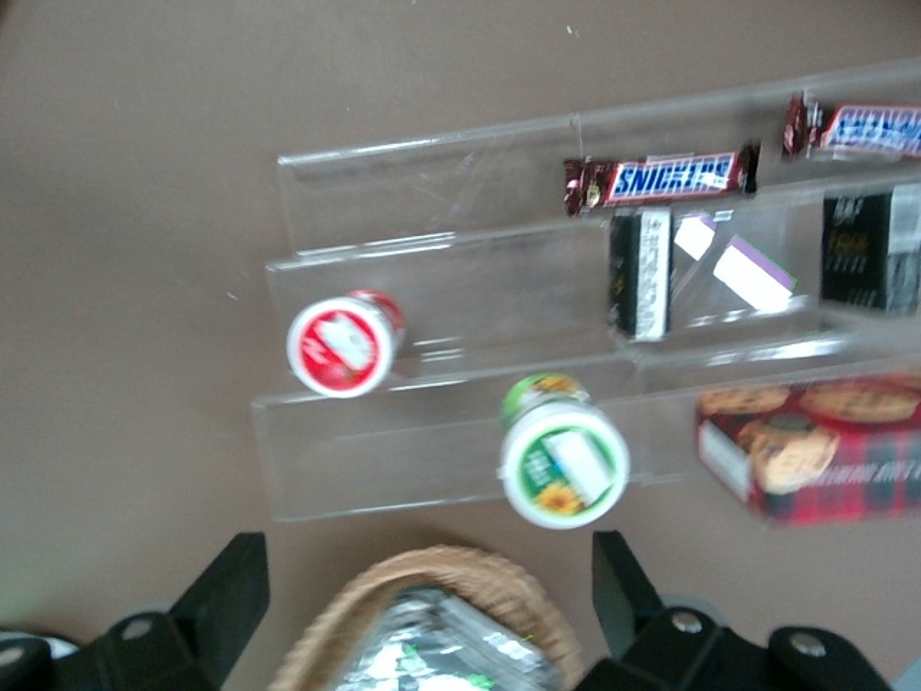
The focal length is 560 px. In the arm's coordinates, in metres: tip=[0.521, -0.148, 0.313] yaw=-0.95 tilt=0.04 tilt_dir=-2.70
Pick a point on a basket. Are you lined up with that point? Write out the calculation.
Basket: pixel (432, 605)
Where the gripper would land: (459, 346)
Offset right in the image ≈ -0.025 m
Offset up in the image ≈ -0.196 m
Image right, in the arm's axes = (cos(yaw), sin(yaw)) = (cos(-0.95), sin(-0.95)) = (0.582, -0.813)
Image up, in the arm's axes = (-sin(yaw), cos(yaw)) = (0.813, 0.582)
Move = offset right × image right + offset up × image up = -0.025 × (0.582, -0.813) + (-0.196) × (0.813, 0.582) = (-0.174, -0.094) m
Goal = tip + move = (0.521, -0.148) + (-0.174, -0.094) = (0.347, -0.242) m
Length of the move = √((-0.174)² + (-0.094)²) = 0.198 m
Lined up (within 0.02 m)? 0.198 ≥ 0.02, so no
